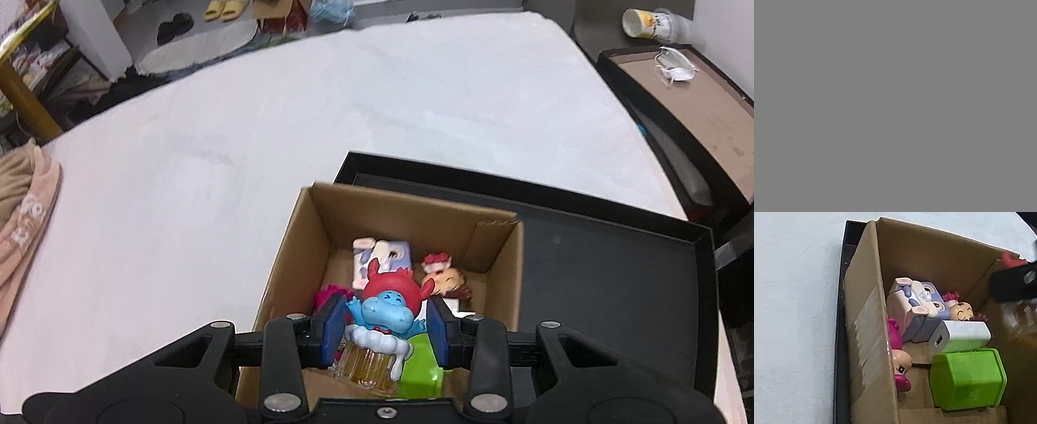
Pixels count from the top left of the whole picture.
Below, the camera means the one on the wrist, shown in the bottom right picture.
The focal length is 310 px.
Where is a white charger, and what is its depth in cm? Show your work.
Pixel: (963, 336)
Endpoints: (929, 340), (989, 331)
Size in the image = √((989 − 929)² + (340 − 331)²) = 61 px
Actual size ≈ 5.6 cm
Depth = focal length × actual size ÷ size in the image = 310 × 5.6 ÷ 61 = 28.5 cm
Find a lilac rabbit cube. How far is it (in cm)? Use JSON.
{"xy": [915, 298], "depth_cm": 26.3}
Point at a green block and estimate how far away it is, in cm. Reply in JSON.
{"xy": [968, 380], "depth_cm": 23.9}
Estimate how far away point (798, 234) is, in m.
0.331
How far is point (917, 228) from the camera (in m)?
0.236
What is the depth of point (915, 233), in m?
0.239
